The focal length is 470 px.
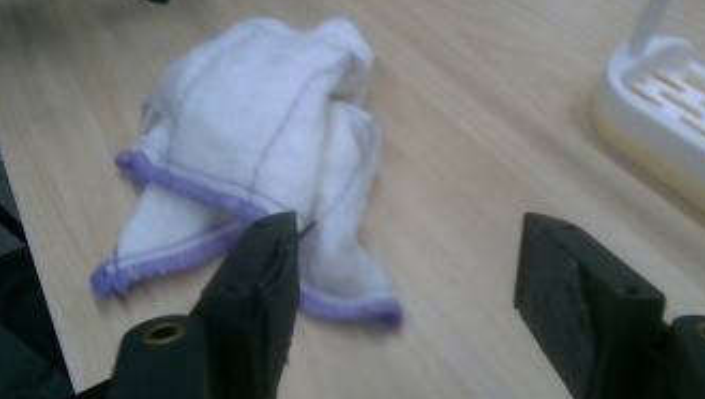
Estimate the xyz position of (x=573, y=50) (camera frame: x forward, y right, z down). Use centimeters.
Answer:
(25.9, 12.4, -8.3)

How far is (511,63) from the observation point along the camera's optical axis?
25.4 centimetres

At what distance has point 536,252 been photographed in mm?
90

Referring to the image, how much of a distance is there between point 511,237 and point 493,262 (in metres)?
0.015

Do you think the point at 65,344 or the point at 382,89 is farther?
the point at 382,89

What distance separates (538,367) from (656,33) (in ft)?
0.727

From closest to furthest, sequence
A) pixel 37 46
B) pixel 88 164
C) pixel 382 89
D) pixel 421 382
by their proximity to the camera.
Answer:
1. pixel 421 382
2. pixel 88 164
3. pixel 382 89
4. pixel 37 46

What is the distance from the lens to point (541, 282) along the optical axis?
0.088 m

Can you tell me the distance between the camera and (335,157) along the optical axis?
0.554ft

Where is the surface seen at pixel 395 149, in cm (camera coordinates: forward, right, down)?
(21.7, 2.0, -2.3)

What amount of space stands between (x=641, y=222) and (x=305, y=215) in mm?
139

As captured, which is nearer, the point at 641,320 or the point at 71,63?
the point at 641,320

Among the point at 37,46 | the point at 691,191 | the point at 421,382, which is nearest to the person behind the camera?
the point at 421,382

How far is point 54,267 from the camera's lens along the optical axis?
18.3cm

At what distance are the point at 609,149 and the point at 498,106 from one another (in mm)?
56

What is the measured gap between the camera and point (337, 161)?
0.553ft

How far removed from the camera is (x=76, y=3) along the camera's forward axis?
0.294 metres

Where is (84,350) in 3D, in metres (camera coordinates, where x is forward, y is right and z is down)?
(0.162, -0.094, 0.053)

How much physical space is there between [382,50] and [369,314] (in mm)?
158

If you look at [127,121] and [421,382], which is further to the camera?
[127,121]

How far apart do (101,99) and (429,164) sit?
0.553 ft

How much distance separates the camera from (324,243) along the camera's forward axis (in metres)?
0.161

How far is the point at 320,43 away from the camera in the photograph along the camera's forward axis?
0.201m
